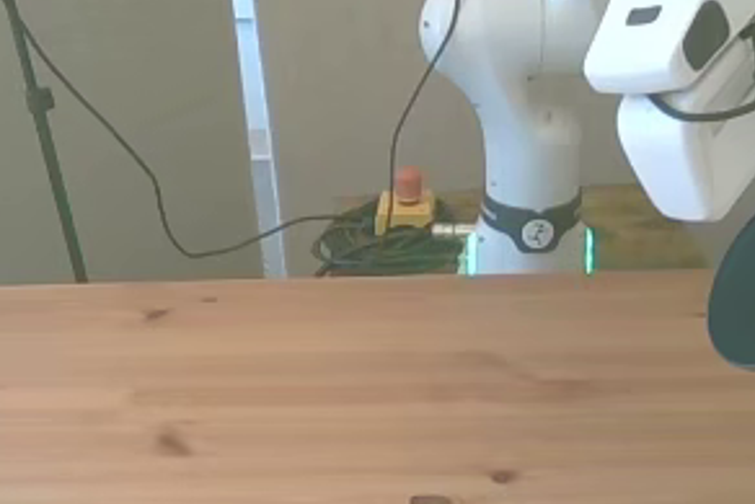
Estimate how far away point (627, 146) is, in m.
0.533
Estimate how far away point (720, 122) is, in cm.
52.3
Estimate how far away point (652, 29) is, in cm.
49.8
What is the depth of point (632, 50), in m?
0.504
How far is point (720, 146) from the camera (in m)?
0.525
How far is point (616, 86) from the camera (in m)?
0.512
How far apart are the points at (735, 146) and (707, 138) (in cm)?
2.2
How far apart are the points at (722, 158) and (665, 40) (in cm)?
7.5
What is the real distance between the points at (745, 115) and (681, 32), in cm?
7.3
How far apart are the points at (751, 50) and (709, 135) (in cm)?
5.2
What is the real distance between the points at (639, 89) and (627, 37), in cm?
3.1
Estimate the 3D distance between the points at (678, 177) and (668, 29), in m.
0.073
